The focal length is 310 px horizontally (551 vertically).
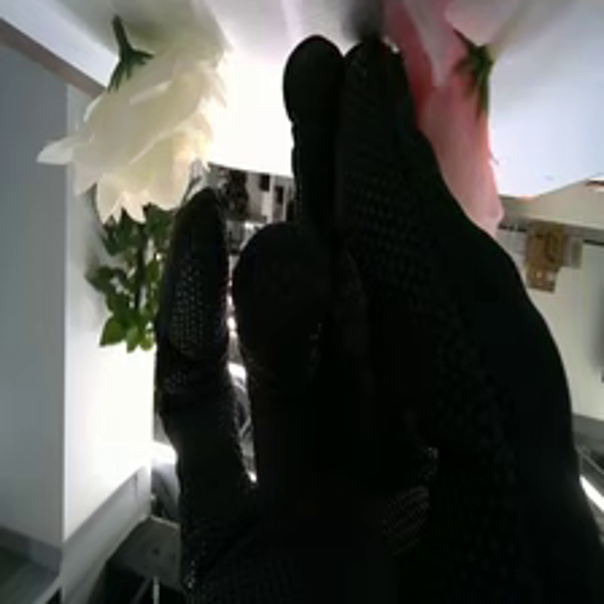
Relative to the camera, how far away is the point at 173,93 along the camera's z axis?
0.125 m

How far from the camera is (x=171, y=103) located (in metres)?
0.124

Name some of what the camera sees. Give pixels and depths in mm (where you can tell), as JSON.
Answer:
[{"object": "cream flower", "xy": [152, 114], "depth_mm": 124}, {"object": "pink flower", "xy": [459, 136]}]

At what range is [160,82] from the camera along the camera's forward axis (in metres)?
0.123
